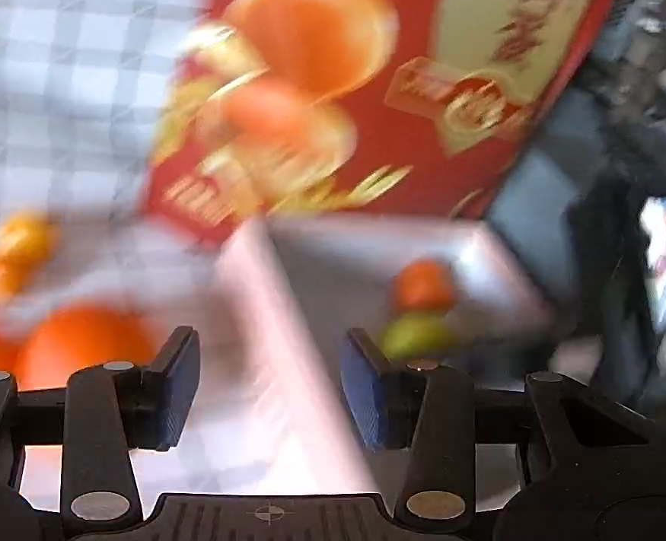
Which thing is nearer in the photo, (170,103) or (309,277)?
(170,103)

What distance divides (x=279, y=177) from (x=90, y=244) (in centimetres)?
13.2

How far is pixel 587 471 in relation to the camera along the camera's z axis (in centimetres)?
6.9

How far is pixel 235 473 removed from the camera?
28.5cm

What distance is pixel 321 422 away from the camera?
0.253 meters

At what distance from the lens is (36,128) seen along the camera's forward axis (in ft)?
1.043

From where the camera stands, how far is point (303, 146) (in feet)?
1.098

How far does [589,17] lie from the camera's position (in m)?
0.339

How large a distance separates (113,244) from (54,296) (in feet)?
0.207

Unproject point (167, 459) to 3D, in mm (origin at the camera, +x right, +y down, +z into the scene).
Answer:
(-82, 99, 274)

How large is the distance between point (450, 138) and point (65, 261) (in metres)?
0.259

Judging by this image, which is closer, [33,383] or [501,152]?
[33,383]

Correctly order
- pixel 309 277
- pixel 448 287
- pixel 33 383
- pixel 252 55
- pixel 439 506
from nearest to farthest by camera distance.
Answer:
pixel 439 506 < pixel 33 383 < pixel 252 55 < pixel 309 277 < pixel 448 287

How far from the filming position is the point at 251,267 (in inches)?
12.36

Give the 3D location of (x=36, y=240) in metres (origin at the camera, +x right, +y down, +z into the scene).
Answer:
(-0.173, -0.014, 0.302)

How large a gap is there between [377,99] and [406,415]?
0.824ft

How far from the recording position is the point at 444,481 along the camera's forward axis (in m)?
0.072

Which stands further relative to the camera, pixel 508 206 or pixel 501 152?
pixel 508 206

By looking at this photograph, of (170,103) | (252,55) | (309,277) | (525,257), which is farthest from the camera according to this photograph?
(525,257)

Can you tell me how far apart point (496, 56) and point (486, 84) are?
0.019 metres

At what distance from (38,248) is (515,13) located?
0.319m

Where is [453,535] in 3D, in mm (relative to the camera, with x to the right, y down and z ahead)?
(15, 33, 64)

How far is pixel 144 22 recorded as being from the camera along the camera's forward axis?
13.07 inches
